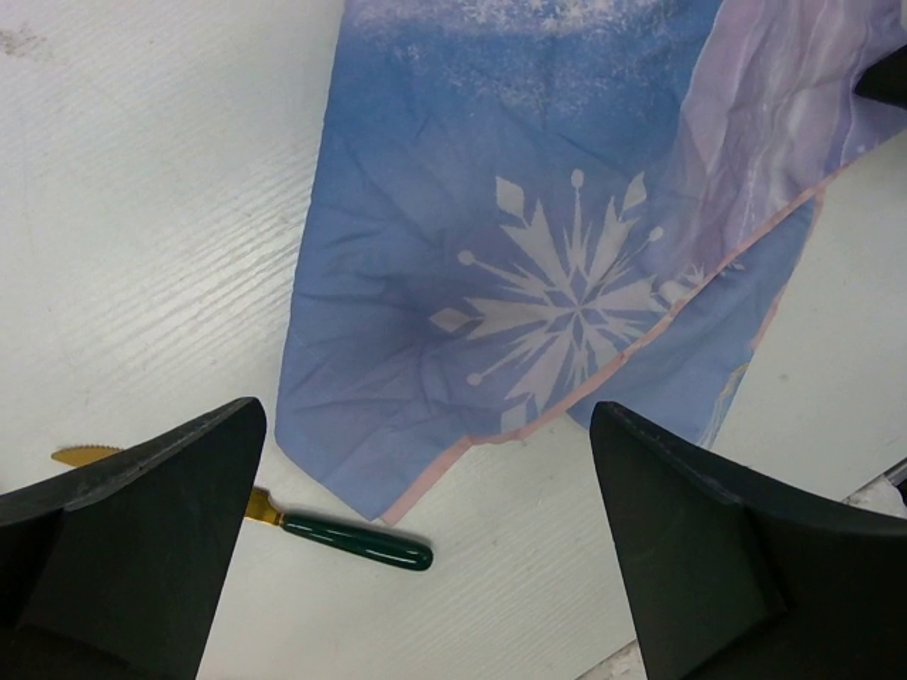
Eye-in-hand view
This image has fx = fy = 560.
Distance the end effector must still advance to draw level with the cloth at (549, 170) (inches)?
Still 6.4 inches.
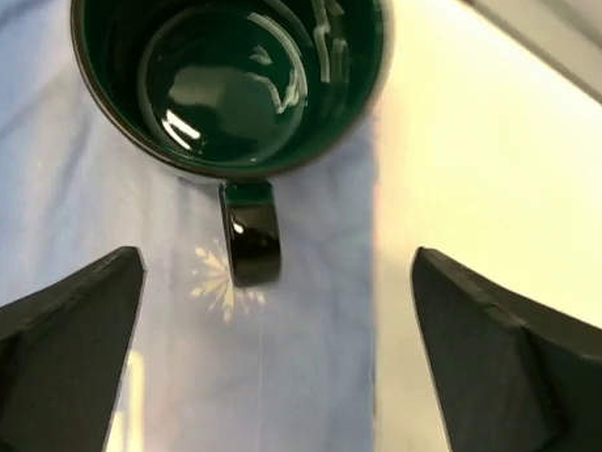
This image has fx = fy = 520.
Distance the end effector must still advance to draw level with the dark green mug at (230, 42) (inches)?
Still 4.0 inches.
